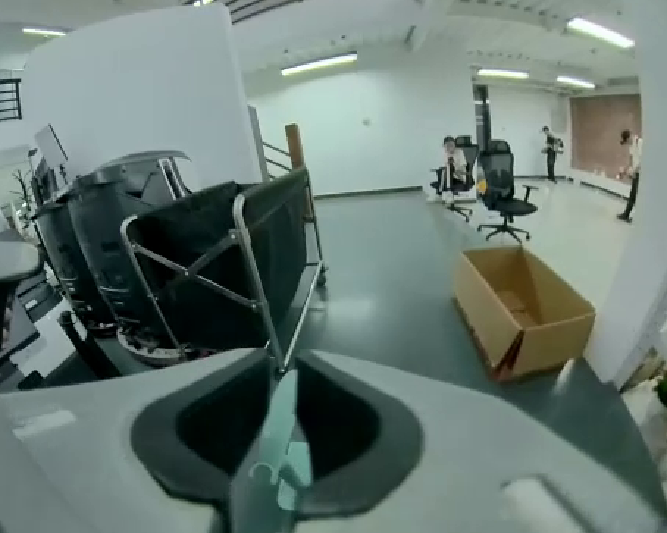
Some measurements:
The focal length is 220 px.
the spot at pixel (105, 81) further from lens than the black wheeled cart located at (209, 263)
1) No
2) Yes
2

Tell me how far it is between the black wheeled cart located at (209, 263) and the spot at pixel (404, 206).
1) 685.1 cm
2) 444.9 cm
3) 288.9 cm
3

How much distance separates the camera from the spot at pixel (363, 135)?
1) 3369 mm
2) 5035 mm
1

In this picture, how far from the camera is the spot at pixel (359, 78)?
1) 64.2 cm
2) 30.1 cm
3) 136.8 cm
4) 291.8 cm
4

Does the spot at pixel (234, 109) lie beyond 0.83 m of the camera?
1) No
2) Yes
2

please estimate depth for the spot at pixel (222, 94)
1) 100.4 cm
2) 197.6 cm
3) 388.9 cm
1

